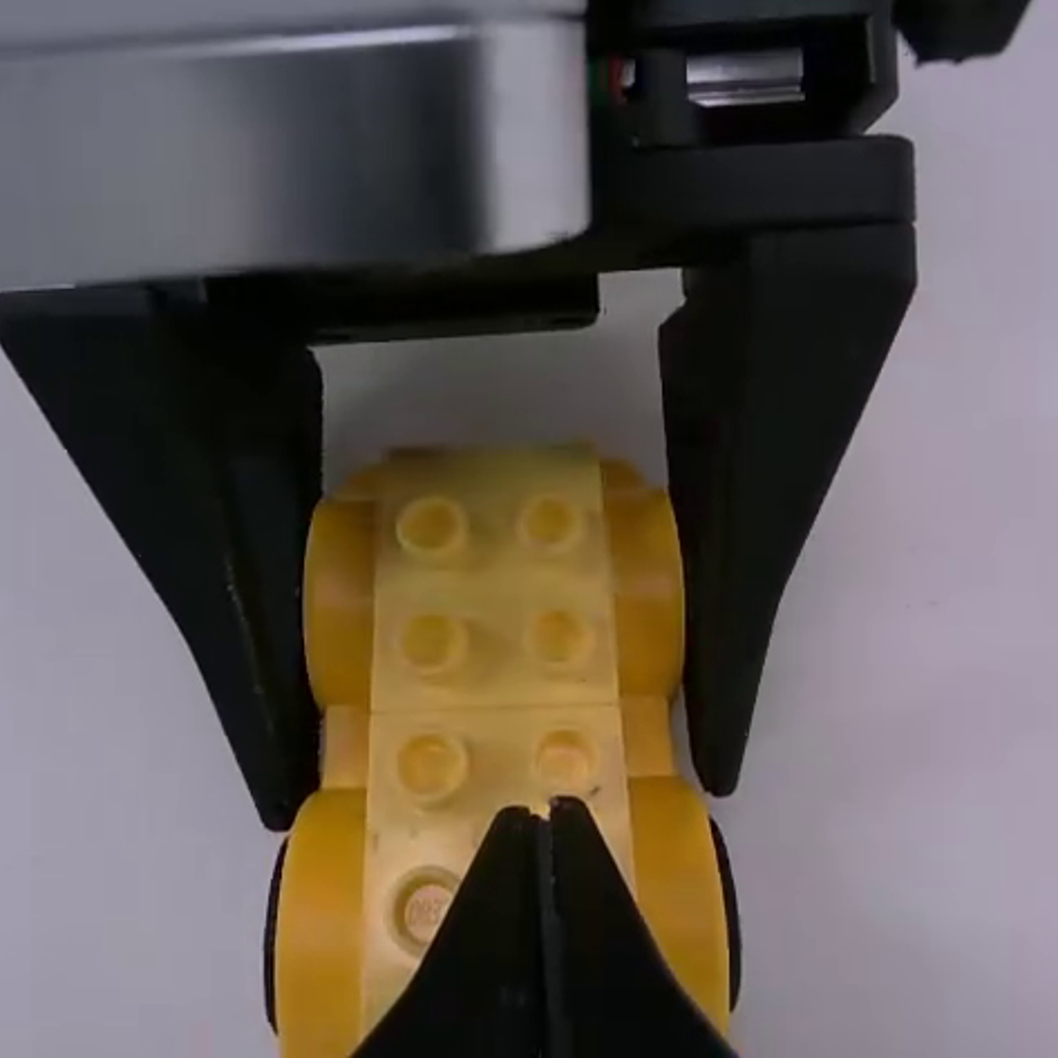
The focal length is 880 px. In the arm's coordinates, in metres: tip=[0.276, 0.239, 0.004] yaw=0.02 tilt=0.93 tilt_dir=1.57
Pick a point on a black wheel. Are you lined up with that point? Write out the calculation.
Black wheel: at (723, 857)
Going straight down, the gripper lands at: (537, 891)
Offset right in the picture ≈ 0.024 m
Offset up in the picture ≈ 0.003 m
Picture right, in the arm's axes = (cos(yaw), sin(yaw)) = (cos(0.02), sin(0.02)) = (1.000, 0.020)
Picture up, in the arm's axes = (-sin(yaw), cos(yaw)) = (-0.020, 1.000)
Move = offset right · picture right + offset up · picture up = 0.024 · (1.000, 0.020) + 0.003 · (-0.020, 1.000) = (0.024, 0.003) m
New position = tip + move = (0.276, 0.239) + (0.024, 0.003) = (0.300, 0.242) m
Distance to move = √(0.024² + 0.003²) = 0.024 m
Lined up (within 0.02 m)? 0.024 ≥ 0.02, so no
